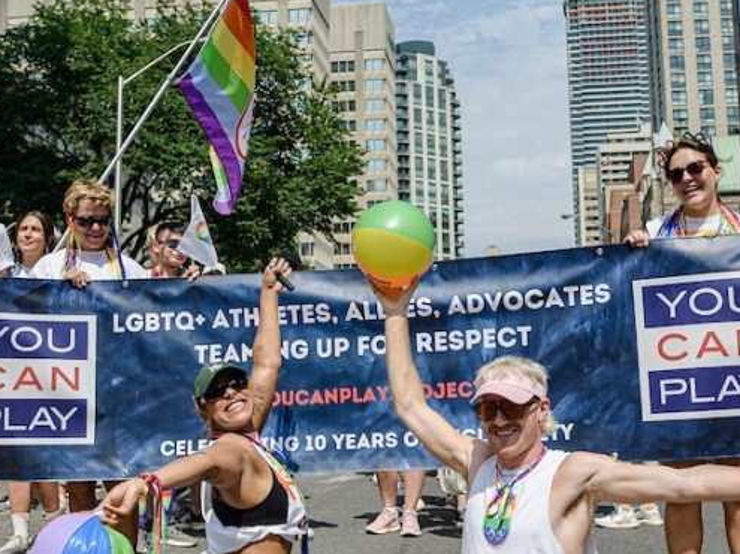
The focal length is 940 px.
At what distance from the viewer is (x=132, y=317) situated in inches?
208

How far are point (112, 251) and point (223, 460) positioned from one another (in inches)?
112

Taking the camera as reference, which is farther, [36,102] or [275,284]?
[36,102]

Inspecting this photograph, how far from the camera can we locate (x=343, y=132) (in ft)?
105

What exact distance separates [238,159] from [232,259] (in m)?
19.1

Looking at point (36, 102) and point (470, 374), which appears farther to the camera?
point (36, 102)

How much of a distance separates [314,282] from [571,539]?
8.41 feet

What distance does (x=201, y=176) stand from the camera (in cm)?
2919

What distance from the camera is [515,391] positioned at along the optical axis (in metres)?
3.01

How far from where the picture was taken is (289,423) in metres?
5.03

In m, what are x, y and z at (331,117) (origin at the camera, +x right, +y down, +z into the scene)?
(-1.25, -5.21, 31.50)

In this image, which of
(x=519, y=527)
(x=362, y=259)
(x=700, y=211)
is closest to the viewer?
(x=519, y=527)

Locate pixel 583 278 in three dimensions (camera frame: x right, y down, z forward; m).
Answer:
(1.10, 0.01, 4.81)

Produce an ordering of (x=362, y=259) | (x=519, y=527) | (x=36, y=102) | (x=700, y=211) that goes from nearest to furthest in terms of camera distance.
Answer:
(x=519, y=527), (x=362, y=259), (x=700, y=211), (x=36, y=102)

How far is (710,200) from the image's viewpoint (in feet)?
15.9

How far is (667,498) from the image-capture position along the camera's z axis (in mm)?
2835

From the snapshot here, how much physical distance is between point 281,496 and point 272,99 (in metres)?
28.8

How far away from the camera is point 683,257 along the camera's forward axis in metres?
4.67

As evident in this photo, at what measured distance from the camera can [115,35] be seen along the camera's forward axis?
3064 centimetres

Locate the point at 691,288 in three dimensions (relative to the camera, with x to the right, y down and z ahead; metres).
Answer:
(1.60, 0.06, 4.64)

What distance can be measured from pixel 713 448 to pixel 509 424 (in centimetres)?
191

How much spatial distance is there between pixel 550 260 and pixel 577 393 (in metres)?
0.70
